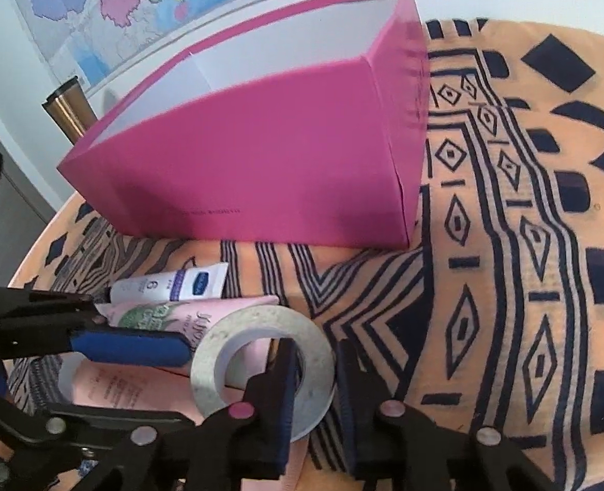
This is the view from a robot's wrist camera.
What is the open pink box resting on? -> It is resting on a cloth with a geometric pattern.
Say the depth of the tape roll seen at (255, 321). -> 12.6 cm
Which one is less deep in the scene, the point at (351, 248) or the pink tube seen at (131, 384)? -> The pink tube seen at (131, 384)
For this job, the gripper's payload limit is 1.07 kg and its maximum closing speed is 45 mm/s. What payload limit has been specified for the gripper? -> 1.07 kg
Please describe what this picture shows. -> The picture shows a black gripper near a roll of tape and several tubes, with an open pink box behind them on a patterned orange and dark cloth and part of a map in the background.
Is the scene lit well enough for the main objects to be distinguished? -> Yes, the lighting is sufficient to distinguish the main objects clearly.
